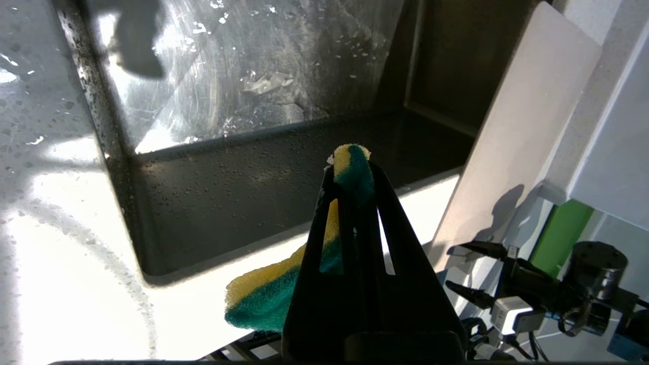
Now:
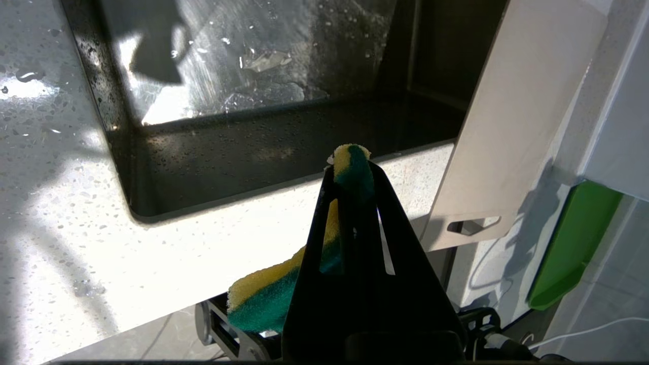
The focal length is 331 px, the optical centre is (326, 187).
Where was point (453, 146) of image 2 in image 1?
[459, 176]
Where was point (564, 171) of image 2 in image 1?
[552, 190]
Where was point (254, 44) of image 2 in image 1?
[255, 65]
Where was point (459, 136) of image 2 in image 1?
[465, 167]
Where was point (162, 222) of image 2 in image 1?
[175, 281]
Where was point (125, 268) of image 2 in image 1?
[136, 332]
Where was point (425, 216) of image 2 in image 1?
[428, 244]
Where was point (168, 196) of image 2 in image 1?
[176, 247]
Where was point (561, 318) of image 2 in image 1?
hidden
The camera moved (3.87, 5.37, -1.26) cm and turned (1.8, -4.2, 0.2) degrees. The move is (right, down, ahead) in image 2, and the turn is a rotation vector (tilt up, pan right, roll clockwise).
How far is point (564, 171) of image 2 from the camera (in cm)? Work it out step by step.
Match in image 1: (552, 190)
Lens distortion: small
With the camera's turn undone = (552, 190) rotated by (-1.8, 4.2, -0.2) degrees = (590, 200)
Parallax in y = 200 - 171 = 29 px
Pixels from centre = 200 - 187 = 13 px
Depth = (focal length * move down - pixels from centre * move ahead) / parallax = (331 * 5.37 - 13 * (-1.26)) / 29 = (1777.47 - (-16.38)) / 29 = 1793.85 / 29 = 61.9 cm
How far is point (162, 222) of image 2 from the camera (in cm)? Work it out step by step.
Match in image 1: (175, 281)
Lens distortion: small
With the camera's turn undone = (175, 281) rotated by (-1.8, 4.2, -0.2) degrees = (203, 290)
Parallax in y = 290 - 222 = 68 px
Pixels from centre = 290 - 187 = 103 px
Depth = (focal length * move down - pixels from centre * move ahead) / parallax = (331 * 5.37 - 103 * (-1.26)) / 68 = (1777.47 - (-129.78)) / 68 = 1907.25 / 68 = 28.0 cm
